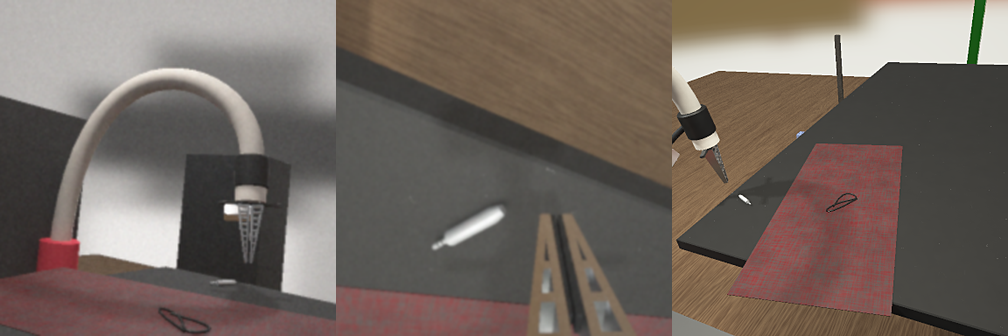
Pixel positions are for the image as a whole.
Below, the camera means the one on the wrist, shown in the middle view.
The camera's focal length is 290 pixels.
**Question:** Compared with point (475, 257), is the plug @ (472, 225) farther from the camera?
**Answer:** no

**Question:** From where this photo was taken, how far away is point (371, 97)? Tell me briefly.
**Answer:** The scene depth at point (371, 97) is 12.3 cm.

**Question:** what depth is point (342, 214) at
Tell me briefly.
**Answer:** Measured from the camera, point (342, 214) is 17.5 cm away.

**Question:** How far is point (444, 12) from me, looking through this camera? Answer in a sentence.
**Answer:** Seen from the camera, point (444, 12) lies at a depth of 90.0 cm.

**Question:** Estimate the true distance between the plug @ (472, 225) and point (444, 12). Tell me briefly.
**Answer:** From the plug @ (472, 225) to point (444, 12) it is 93.1 cm.

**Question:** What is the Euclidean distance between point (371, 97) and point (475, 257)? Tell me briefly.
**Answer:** distance from point (371, 97) to point (475, 257) is roughly 12.8 cm

